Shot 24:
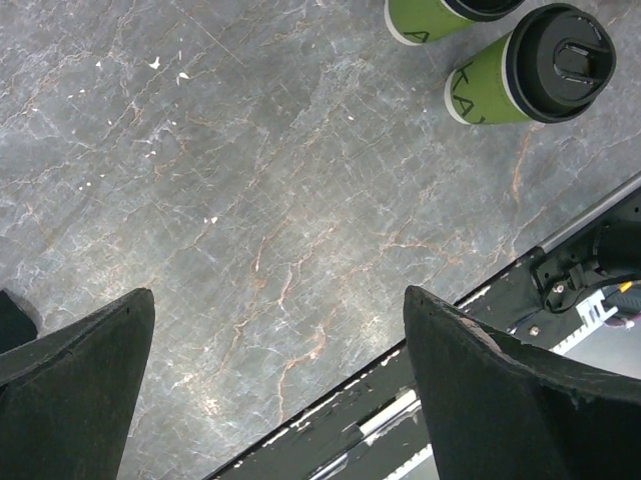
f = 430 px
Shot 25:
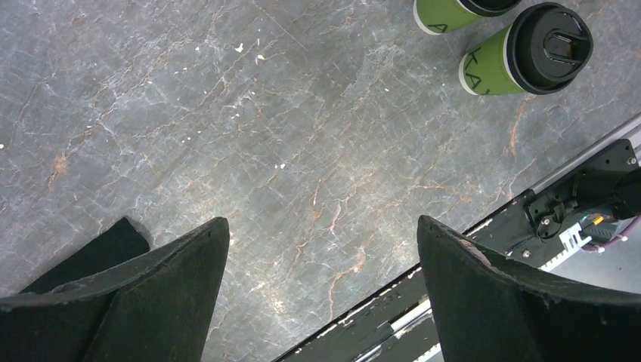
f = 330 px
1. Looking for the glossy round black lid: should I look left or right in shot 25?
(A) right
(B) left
(A)
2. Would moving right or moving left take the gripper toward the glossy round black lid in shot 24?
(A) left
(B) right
(B)
